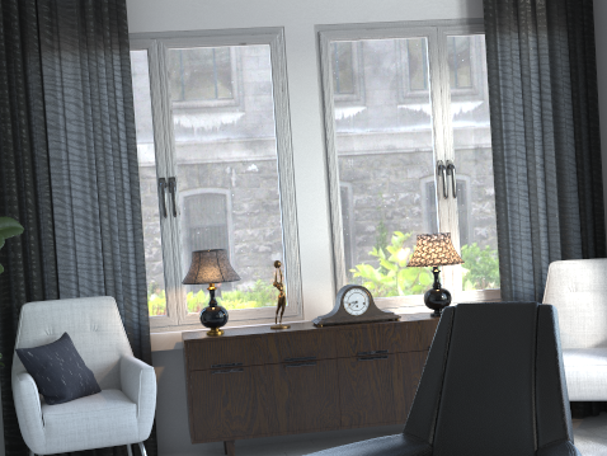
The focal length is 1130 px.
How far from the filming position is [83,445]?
475cm

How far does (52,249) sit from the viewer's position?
5402 mm

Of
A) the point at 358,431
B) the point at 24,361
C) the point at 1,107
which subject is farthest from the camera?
the point at 358,431

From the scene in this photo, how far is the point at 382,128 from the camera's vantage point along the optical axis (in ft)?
18.9

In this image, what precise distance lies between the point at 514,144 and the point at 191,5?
1760mm

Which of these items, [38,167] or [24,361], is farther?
[38,167]

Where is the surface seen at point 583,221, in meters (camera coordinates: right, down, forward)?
(1.43, -0.03, 5.73)

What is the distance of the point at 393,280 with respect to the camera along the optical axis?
227 inches

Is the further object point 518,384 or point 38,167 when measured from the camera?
point 38,167

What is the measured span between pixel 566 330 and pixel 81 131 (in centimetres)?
257

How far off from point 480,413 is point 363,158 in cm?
248

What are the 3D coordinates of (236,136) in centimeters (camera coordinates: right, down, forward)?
(-33, -46, 567)

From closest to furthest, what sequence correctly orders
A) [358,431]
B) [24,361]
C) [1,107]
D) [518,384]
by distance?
[518,384]
[24,361]
[1,107]
[358,431]

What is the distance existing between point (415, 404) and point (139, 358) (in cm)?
223

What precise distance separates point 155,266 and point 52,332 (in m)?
0.65

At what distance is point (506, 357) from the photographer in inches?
137

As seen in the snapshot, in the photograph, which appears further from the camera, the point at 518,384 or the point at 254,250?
the point at 254,250

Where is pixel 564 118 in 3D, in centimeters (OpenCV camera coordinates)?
(132, -55, 572)

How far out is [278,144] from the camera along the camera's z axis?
5.67 metres

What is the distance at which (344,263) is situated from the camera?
5.72 metres

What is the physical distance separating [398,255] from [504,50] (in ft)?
3.83

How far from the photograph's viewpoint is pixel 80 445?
475 cm

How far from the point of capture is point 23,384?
15.4 feet
